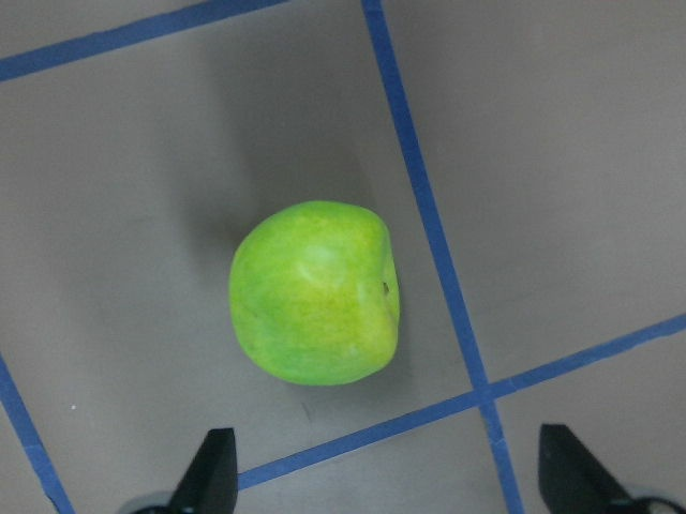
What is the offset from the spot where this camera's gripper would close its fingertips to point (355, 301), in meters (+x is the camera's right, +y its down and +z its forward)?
(-0.009, -0.041, 0.033)

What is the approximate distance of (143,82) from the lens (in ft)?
0.787

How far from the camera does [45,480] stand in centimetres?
26.2

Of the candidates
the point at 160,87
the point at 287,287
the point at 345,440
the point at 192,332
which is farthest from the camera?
the point at 345,440

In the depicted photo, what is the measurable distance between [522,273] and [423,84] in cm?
11.8

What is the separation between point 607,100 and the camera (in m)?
0.273

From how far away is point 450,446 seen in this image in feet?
0.958

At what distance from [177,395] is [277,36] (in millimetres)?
192

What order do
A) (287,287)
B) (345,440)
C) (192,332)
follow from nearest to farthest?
(287,287), (192,332), (345,440)

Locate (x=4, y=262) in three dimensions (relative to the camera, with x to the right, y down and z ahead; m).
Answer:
(-0.168, 0.002, 0.243)

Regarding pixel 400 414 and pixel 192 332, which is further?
pixel 400 414

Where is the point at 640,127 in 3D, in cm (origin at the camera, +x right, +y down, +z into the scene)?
(16.5, -7.4, 27.8)

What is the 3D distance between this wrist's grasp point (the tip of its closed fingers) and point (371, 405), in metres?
0.124

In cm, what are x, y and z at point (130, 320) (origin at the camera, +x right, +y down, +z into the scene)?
(-11.1, 3.2, 25.6)

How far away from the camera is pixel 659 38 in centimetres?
27.1

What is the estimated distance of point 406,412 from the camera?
0.935 feet

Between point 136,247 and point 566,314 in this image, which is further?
point 566,314

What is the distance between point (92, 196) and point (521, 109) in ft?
0.740

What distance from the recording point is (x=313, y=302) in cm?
19.1

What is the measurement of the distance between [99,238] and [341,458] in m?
0.177

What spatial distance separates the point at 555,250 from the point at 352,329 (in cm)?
15.0

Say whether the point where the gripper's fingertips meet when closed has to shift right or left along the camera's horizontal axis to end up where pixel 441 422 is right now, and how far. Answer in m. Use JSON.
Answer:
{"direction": "right", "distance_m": 0.043}

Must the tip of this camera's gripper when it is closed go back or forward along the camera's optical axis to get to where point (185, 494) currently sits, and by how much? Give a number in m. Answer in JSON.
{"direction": "back", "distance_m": 0.048}

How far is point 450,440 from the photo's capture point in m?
0.291

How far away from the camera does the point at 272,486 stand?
0.281m

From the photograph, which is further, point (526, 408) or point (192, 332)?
point (526, 408)

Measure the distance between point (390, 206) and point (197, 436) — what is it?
163mm
